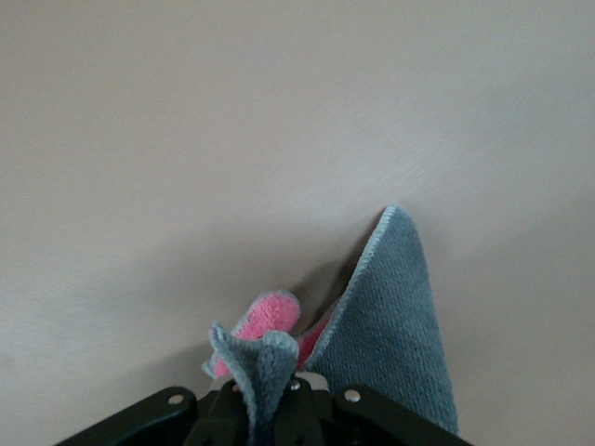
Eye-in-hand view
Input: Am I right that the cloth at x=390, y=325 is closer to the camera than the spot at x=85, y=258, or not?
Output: Yes
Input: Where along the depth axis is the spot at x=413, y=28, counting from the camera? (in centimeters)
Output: 18.7 cm
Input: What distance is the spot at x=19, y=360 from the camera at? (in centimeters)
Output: 19.5 cm
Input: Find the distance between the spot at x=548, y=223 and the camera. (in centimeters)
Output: 18.2 cm
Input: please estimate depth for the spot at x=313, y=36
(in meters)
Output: 0.190 m
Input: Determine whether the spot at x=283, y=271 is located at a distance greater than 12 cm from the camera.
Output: Yes
